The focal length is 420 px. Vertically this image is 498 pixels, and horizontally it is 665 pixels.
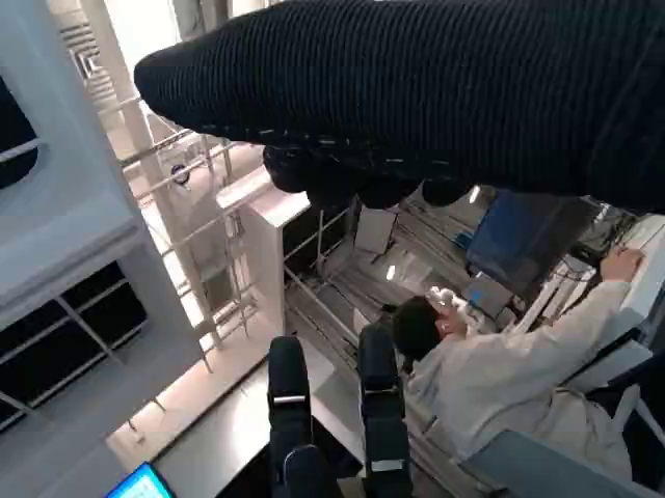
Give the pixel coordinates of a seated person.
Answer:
(499,375)

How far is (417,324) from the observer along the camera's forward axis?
144.1 cm
